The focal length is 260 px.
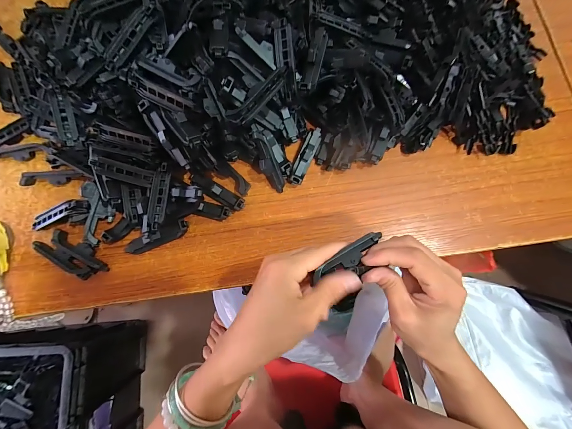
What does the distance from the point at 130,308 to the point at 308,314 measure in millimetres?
859

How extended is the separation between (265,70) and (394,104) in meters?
0.149

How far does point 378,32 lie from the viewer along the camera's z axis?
308 millimetres

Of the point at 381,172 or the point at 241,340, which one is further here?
the point at 381,172

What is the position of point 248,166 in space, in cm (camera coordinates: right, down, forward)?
(-4.7, -6.1, 32.7)

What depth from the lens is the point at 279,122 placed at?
0.285m

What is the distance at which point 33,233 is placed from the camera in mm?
308

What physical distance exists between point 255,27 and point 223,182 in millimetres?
168

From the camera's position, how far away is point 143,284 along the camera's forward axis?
29.5cm

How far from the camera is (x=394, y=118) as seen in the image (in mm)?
295

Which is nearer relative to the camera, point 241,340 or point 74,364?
point 241,340

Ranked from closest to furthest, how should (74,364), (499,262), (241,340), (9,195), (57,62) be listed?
(241,340), (57,62), (9,195), (74,364), (499,262)

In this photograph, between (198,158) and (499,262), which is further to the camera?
(499,262)

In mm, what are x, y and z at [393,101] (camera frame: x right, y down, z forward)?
(122, -128, 296)

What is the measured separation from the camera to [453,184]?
31.9cm

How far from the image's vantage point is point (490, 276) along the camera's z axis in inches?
34.83

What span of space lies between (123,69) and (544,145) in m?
0.496

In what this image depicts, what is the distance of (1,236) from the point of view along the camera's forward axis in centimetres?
30.4

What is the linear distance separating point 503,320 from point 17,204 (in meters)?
1.047

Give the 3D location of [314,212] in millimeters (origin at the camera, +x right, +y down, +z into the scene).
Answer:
(34, -3, 312)

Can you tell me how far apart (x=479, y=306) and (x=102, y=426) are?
1.026 m

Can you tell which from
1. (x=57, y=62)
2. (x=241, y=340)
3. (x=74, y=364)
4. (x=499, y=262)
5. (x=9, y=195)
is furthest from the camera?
(x=499, y=262)

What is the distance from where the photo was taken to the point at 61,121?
0.299 metres
